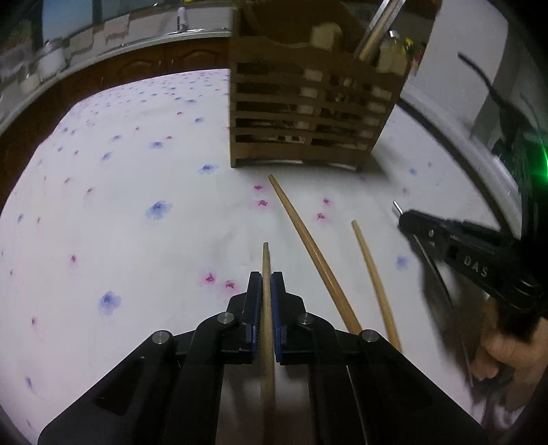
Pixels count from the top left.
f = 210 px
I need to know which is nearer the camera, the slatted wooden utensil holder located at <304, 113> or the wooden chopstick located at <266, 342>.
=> wooden chopstick
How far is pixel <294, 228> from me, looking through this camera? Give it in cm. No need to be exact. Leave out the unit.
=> 16
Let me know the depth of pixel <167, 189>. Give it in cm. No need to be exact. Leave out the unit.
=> 16
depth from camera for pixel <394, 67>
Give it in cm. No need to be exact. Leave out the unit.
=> 12
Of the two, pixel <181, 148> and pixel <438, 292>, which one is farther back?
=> pixel <181, 148>
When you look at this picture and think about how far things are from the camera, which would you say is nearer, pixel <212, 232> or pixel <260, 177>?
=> pixel <212, 232>
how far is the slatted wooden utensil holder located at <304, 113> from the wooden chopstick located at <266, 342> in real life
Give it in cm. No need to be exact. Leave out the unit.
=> 17
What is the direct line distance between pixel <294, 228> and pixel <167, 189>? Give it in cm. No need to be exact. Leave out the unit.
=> 11
